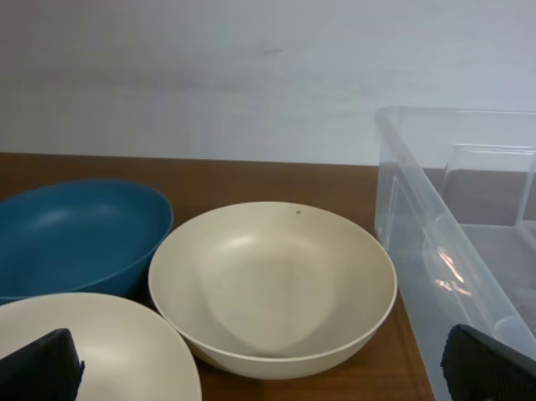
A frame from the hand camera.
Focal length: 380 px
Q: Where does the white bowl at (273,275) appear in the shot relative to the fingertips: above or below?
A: above
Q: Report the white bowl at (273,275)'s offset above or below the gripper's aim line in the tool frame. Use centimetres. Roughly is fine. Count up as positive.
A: -15
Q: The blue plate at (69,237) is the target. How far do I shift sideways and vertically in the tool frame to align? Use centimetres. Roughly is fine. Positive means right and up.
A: -22, -14
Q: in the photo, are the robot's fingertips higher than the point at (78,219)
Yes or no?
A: no
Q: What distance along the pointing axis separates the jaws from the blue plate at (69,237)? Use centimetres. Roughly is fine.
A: 30
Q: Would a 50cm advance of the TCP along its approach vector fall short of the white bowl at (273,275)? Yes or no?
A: no
